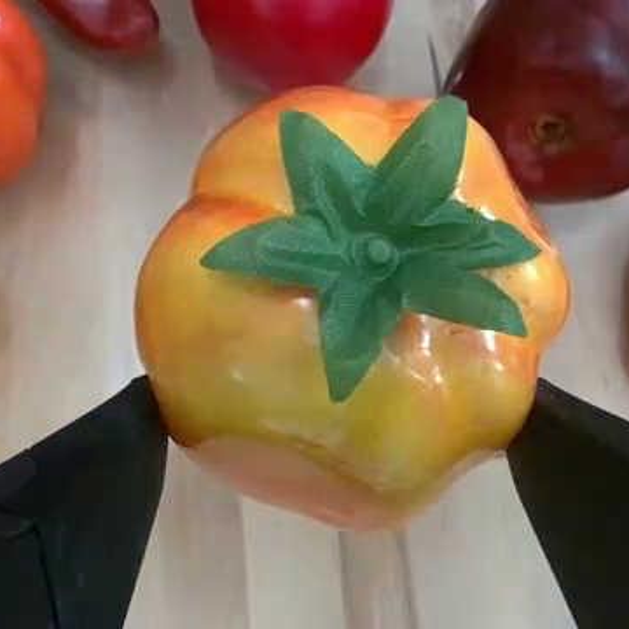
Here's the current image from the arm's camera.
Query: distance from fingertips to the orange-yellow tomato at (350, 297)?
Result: Around 3.5 centimeters to the orange-yellow tomato at (350, 297).
